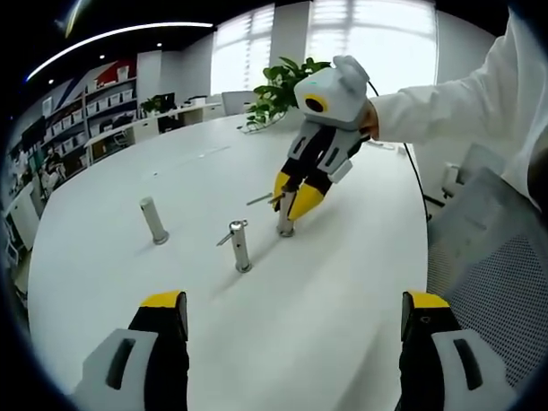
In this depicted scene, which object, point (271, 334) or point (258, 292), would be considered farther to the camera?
point (258, 292)

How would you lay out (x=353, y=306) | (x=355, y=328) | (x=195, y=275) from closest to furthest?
(x=355, y=328)
(x=353, y=306)
(x=195, y=275)

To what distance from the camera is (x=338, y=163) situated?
199 mm

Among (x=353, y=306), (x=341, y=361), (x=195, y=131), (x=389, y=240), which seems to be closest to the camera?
(x=341, y=361)

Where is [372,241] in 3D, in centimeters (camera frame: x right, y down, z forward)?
(13.9, 5.1, 24.0)

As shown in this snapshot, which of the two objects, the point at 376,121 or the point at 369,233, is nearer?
the point at 376,121

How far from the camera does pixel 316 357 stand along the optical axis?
0.122 metres

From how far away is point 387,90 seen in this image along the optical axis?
1695 mm

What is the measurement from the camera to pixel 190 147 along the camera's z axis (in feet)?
1.964

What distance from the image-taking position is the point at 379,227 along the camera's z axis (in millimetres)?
266

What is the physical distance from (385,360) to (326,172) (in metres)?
0.208

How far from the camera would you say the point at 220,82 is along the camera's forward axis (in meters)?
3.355

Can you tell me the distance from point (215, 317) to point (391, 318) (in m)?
0.179

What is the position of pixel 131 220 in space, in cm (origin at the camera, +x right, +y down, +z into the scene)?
(-25.8, 2.3, 27.0)

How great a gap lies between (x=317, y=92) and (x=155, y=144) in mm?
803

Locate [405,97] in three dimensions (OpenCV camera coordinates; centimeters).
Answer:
(17.9, -15.5, 18.6)

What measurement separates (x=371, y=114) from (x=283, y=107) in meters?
0.601

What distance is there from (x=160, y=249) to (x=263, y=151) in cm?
40.8

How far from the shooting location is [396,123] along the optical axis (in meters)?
0.199

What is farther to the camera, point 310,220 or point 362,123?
point 310,220

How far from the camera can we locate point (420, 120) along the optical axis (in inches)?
7.43

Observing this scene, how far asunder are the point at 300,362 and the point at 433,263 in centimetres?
25.3

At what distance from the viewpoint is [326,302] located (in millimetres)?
169
